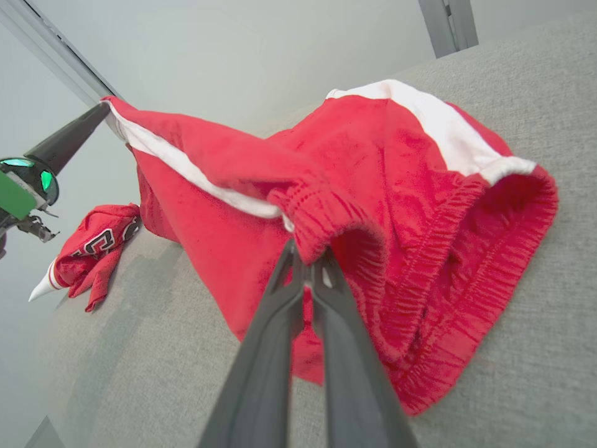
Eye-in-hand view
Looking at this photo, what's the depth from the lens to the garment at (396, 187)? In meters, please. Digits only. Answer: 0.168
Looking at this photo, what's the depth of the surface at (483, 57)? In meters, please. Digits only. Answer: 0.267
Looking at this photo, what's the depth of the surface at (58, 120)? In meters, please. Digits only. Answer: 0.938
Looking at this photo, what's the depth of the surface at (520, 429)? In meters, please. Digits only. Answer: 0.103
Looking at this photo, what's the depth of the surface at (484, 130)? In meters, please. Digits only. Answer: 0.171
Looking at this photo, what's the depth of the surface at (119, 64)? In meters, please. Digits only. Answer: 0.913
